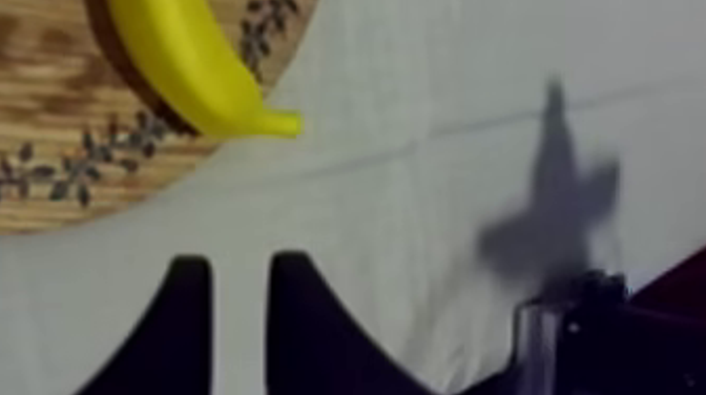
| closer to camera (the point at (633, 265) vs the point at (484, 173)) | The point at (484, 173) |
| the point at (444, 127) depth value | 46.7 cm |
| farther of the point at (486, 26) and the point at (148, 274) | The point at (486, 26) |
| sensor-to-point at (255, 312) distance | 38.3 cm |
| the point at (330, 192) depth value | 41.5 cm |
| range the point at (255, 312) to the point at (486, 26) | 23.1 cm |
